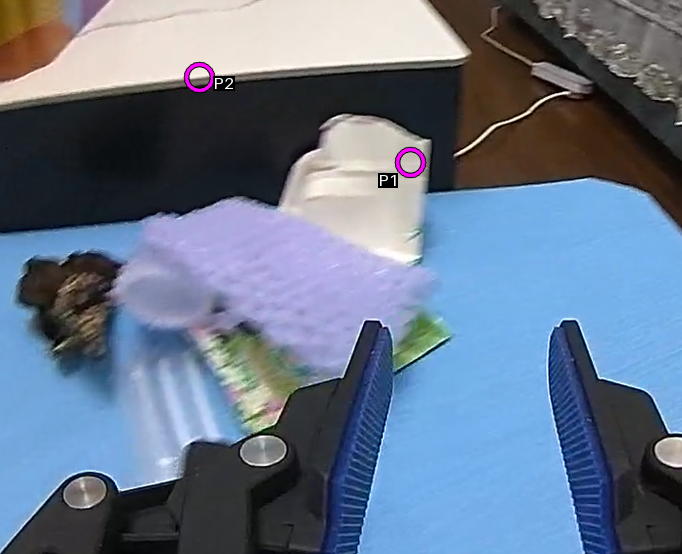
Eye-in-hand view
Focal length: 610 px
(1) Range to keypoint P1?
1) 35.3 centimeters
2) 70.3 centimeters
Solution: 1) 35.3 centimeters
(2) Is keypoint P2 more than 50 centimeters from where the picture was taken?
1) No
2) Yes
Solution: 1) No
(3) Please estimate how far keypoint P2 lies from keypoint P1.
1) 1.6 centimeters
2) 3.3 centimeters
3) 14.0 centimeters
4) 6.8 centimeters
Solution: 3) 14.0 centimeters
